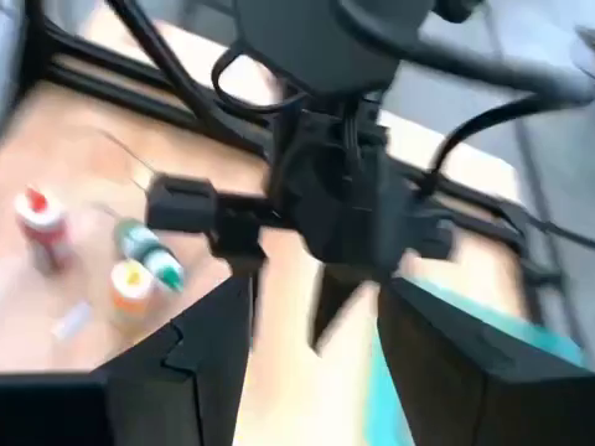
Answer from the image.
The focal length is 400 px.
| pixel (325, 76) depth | 0.143 m |
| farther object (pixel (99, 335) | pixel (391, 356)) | pixel (99, 335) |
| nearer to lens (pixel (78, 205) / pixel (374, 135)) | pixel (374, 135) |
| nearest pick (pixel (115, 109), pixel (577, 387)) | pixel (577, 387) |
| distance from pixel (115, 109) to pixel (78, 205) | 0.147 m |
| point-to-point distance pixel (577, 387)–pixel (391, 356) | 0.053 m |
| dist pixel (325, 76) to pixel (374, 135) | 0.072 m |
